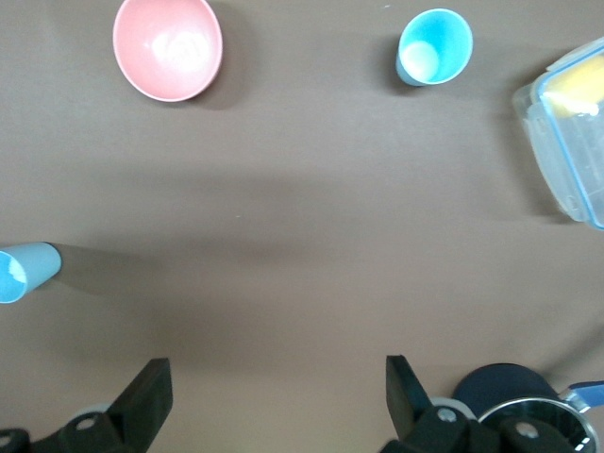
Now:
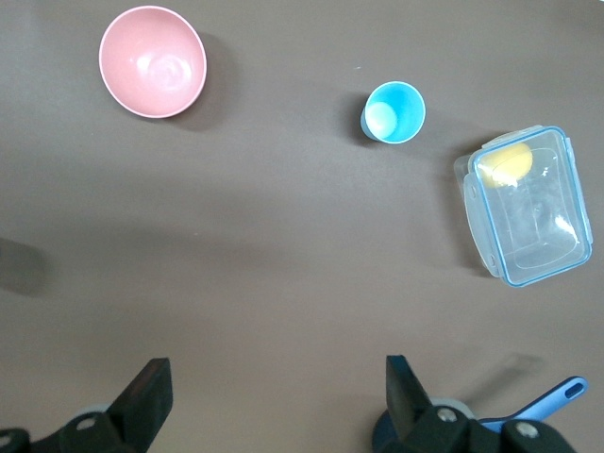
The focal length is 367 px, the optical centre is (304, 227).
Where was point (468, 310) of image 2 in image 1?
[547, 264]
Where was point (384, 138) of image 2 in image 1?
[427, 80]
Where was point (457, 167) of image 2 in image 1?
[517, 101]
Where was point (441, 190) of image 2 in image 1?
[500, 130]
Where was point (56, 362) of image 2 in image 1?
[127, 355]
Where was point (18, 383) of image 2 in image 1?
[99, 376]
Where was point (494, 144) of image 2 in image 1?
[562, 64]
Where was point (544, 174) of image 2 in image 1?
out of view
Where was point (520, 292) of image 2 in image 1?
out of view
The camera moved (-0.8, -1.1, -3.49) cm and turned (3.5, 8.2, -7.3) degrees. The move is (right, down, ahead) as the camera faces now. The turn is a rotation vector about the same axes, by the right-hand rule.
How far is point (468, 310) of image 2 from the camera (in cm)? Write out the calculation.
Same point in image 1: (547, 264)
Lens distortion: small
Corrected for the turn = (547, 264) rotated by (-3.5, -8.2, 7.3) degrees = (472, 308)
Disparity in x = 472 − 468 = 4 px, too small to triangulate
Depth ≈ 59.1 cm
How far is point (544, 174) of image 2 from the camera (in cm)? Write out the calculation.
Same point in image 1: out of view, so can't triangulate
Depth ≈ 50.0 cm
